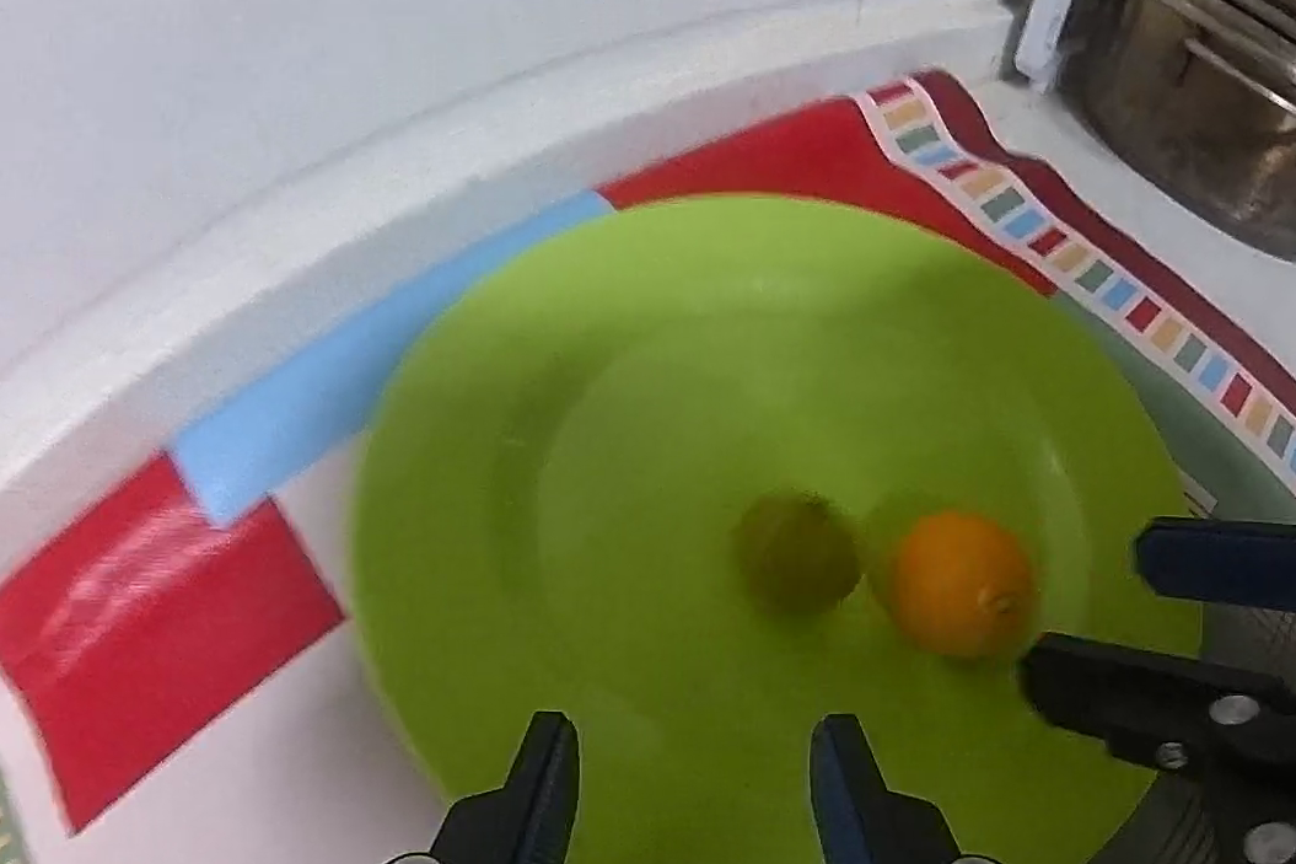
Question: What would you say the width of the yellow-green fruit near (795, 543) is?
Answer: 0.028 m

